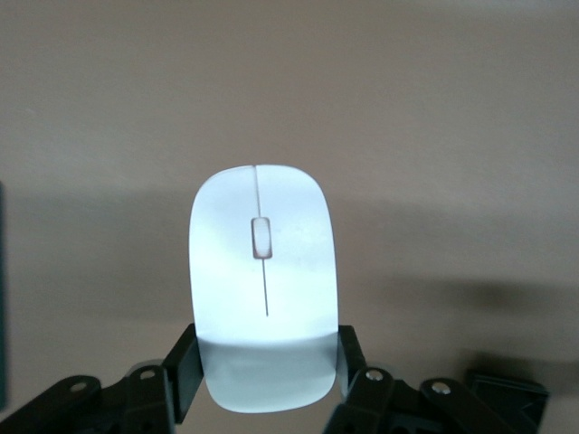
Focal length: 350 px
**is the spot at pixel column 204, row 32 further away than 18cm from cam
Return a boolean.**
True

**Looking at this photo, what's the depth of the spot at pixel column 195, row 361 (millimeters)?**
141mm from the camera.

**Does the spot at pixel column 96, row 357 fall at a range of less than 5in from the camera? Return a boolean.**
False

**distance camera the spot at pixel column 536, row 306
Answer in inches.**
I'd estimate 12.9in.

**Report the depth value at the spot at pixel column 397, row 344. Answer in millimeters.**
Somewhere near 323mm.

